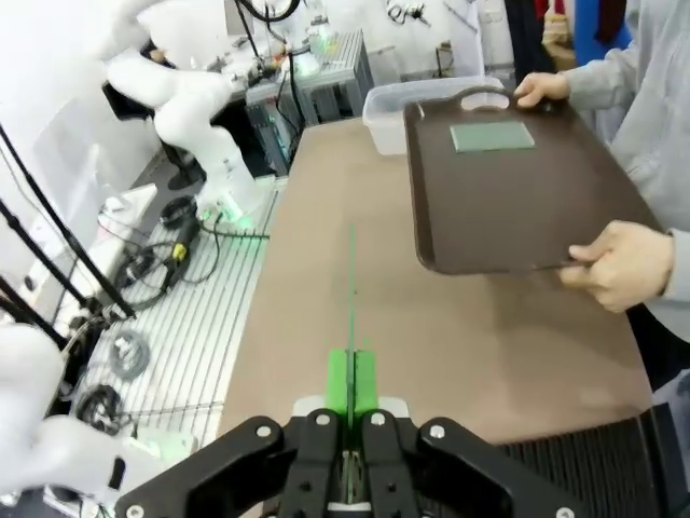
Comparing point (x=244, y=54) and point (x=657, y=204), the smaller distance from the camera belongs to point (x=657, y=204).
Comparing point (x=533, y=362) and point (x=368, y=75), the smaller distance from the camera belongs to point (x=533, y=362).
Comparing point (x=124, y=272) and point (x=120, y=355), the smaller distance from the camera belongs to point (x=120, y=355).
